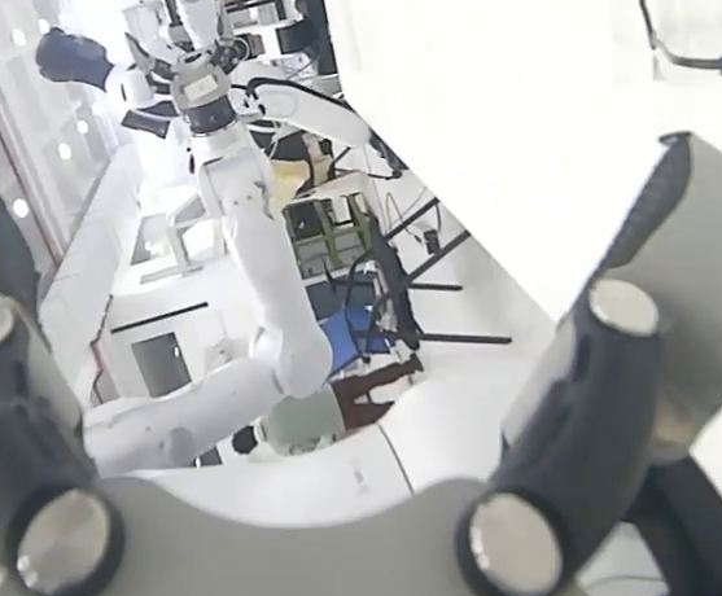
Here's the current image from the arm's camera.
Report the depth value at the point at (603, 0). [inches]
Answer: Depth: 8.6 in.
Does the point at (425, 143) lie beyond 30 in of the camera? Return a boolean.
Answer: False
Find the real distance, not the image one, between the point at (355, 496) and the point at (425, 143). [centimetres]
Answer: They're about 34.0 cm apart.
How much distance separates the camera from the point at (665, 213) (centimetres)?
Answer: It's 8.8 cm away.
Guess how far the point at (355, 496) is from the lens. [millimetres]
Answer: The depth is 599 mm.
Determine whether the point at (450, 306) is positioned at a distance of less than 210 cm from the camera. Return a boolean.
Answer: False
